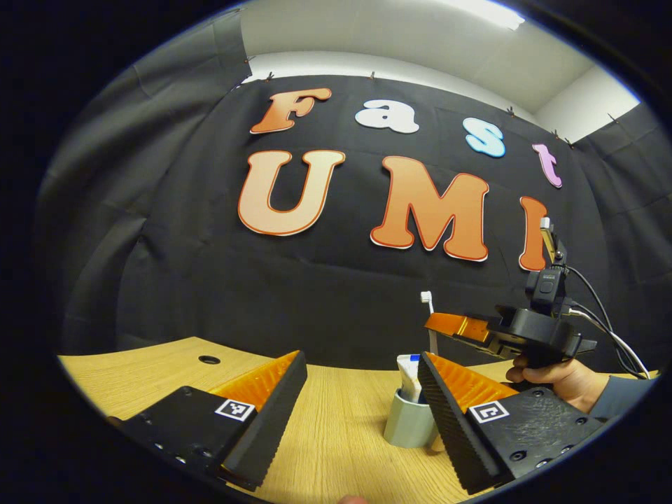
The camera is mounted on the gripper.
[request] please estimate depth for the surface at (490,184)
Reply in plain English.
[reply] 63.0 centimetres, roughly.
[request] Tell me how far into the scene the surface at (264,283) sits, measured from the camera. Reply in plain English.
[reply] 61.9 centimetres, roughly.
[request] Order the surface at (330,99) and the surface at (344,362) by distance to the camera: which is closest? Reply in plain English.
[reply] It's the surface at (344,362).
[request] Estimate the distance from the camera to the surface at (281,210). Reply in plain English.
[reply] 64.1 centimetres or so.
[request] What depth would a depth sensor at the camera report for the surface at (235,211)? Reply in plain English.
[reply] 65.8 centimetres from the camera.
[request] What's the camera depth reading for the surface at (324,304)? Reply in plain English.
[reply] It's 60.9 centimetres away.
[request] What's the spatial distance between the surface at (330,99) and the surface at (344,362)? Reply in plain English.
[reply] That's roughly 108.8 centimetres.
